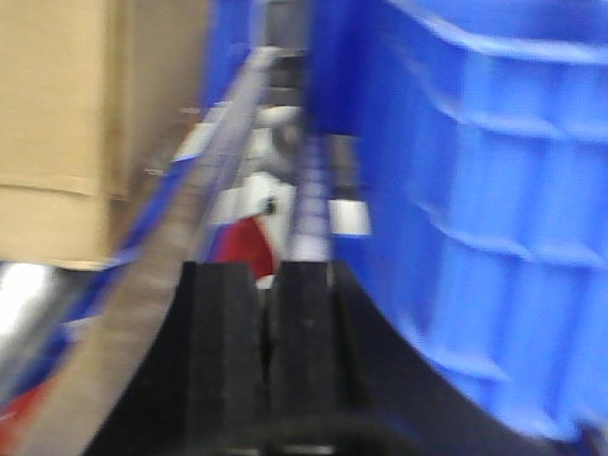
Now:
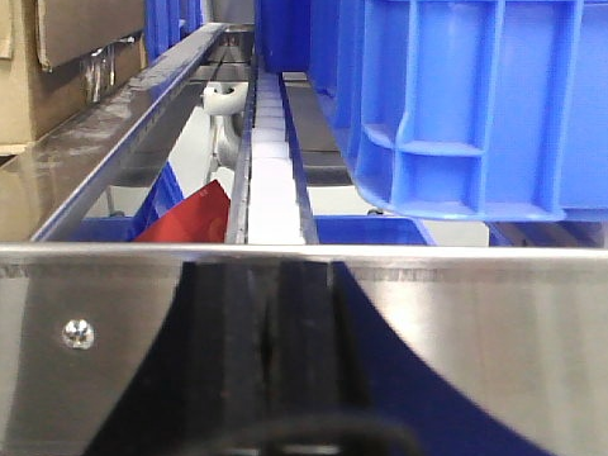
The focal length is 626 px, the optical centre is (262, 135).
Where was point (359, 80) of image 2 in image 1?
[397, 261]
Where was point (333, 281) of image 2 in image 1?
on the gripper
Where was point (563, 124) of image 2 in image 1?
[576, 360]
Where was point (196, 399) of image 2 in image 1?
on the gripper
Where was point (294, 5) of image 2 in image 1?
[348, 77]
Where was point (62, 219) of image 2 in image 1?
hidden
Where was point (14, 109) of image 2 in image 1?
[88, 234]
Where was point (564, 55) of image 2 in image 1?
[584, 304]
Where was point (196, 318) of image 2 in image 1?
on the gripper
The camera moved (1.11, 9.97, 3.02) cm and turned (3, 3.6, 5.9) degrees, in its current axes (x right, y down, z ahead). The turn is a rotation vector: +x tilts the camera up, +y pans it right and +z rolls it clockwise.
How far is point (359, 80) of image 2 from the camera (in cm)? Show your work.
Match in image 1: (397, 261)
Lens distortion: small
Corrected for the turn = (397, 261) rotated by (-3, -3.6, -5.9) degrees = (372, 281)
Disparity in y = 281 − 80 = 201 px
Pixels from centre = 281 − 135 = 146 px
Depth = (focal length × move down − pixels from centre × move ahead) / disparity = (626 × 9.97 − 146 × 3.02) / 201 = (6241.22 − 440.92) / 201 = 5800.3 / 201 = 28.9 cm
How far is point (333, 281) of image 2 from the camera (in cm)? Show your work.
Match in image 1: it moves with the camera, so can't triangulate
Depth by eye ≈ 10.1 cm
